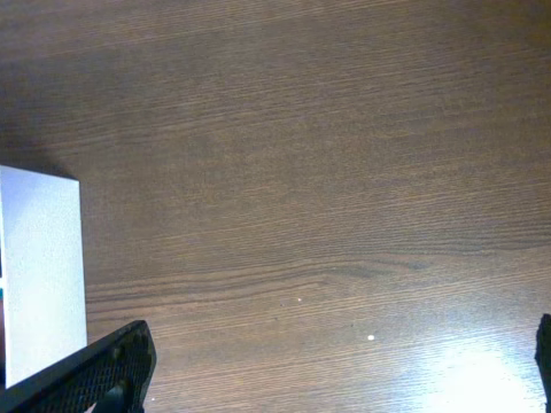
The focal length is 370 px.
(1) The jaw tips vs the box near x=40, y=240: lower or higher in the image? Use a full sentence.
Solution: The jaw tips are lower in the image.
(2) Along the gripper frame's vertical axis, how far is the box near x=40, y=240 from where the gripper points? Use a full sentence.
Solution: For the arm to point straight at the box near x=40, y=240, its up/down shift in the gripper frame is 8.4cm down.
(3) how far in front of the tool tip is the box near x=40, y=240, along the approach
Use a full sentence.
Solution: Moving straight along its axis, the tool tip reaches the level of the box near x=40, y=240 after 19.6cm.
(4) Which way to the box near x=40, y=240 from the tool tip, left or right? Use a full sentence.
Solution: The box near x=40, y=240 is positioned to the gripper's left.
